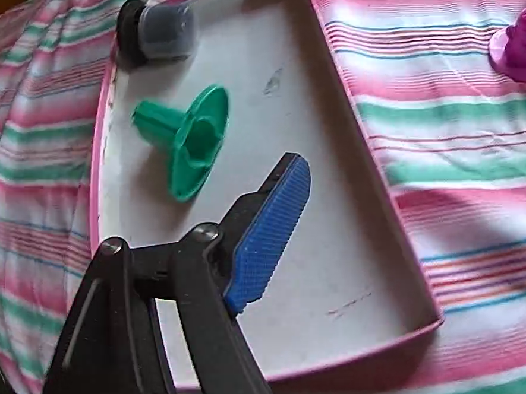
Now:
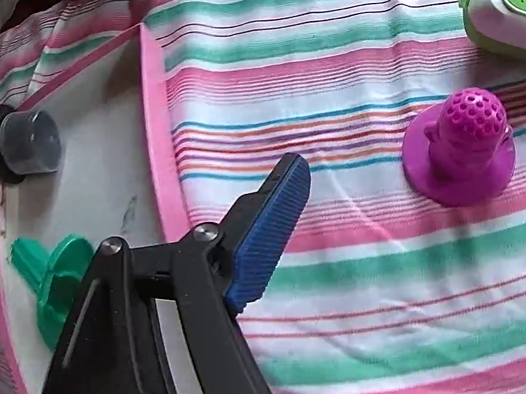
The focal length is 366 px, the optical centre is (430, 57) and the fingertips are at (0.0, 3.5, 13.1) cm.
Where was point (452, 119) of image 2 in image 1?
out of view
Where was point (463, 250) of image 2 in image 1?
out of view
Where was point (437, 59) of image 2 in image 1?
[507, 6]
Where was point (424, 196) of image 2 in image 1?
[502, 74]
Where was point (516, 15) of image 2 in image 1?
out of view
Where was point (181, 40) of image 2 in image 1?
out of view
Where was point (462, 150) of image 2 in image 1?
out of view
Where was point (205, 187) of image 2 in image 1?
[353, 58]
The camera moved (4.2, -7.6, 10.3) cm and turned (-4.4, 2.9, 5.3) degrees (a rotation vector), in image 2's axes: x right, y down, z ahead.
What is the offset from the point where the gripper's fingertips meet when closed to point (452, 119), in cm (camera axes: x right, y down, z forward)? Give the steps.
Same point in image 1: out of view, so can't triangulate
Depth: about 14.2 cm
Right of the camera = (x - centre x) * depth / focal length = (452 - 430) * 14.2 / 366 = 0.9 cm
Down from the camera = (y - centre y) * depth / focal length = (119 - 57) * 14.2 / 366 = 2.4 cm
Offset = (right, down, depth) - fingertips = (0.9, 2.4, 14.2) - (0.0, 3.5, 13.1) = (0.9, -1.1, 1.1) cm
Between the fingers? maybe
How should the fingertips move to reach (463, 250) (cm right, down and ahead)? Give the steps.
Same point in image 1: out of view, so can't triangulate
Depth: about 14.5 cm
Right of the camera: about 1.4 cm
Down from the camera: about 8.5 cm
Offset = (right, down, depth) - fingertips = (1.4, 8.5, 14.5) - (0.0, 3.5, 13.1) = (1.4, 5.0, 1.4) cm
Between the fingers? no
